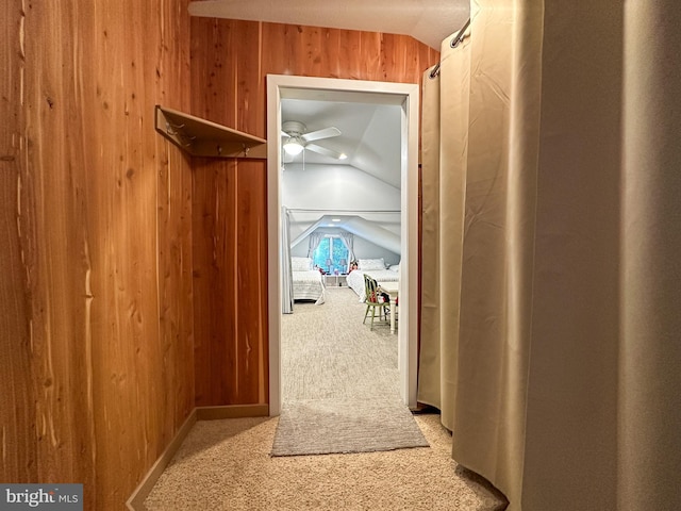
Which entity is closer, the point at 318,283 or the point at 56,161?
the point at 56,161

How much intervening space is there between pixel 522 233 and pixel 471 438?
36.7 inches

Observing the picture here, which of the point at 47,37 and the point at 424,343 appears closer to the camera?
the point at 47,37

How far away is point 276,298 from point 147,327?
26.4 inches

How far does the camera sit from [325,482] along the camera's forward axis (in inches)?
47.2

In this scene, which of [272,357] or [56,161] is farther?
[272,357]

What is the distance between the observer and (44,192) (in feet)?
2.31

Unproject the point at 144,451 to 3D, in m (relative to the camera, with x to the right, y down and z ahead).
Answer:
(-0.85, 0.85, 1.12)

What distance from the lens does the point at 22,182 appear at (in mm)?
654

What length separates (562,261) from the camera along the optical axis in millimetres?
759

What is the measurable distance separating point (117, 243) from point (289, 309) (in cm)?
374

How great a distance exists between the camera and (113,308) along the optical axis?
963mm

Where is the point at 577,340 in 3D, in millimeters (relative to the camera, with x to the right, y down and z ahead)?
(677, 242, 744)

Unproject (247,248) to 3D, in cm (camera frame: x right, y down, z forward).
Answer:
(-59, -4, 165)

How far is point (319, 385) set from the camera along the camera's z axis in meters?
2.11

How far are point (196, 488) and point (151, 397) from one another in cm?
45

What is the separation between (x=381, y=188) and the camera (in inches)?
234

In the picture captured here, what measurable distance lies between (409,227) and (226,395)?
159cm

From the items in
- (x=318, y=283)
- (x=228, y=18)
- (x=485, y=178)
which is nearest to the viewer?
(x=485, y=178)

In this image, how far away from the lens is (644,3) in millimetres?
602

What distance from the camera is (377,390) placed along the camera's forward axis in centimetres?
202

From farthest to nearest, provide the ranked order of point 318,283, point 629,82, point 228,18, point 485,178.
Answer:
point 318,283
point 228,18
point 485,178
point 629,82

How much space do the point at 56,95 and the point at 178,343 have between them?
1.17m
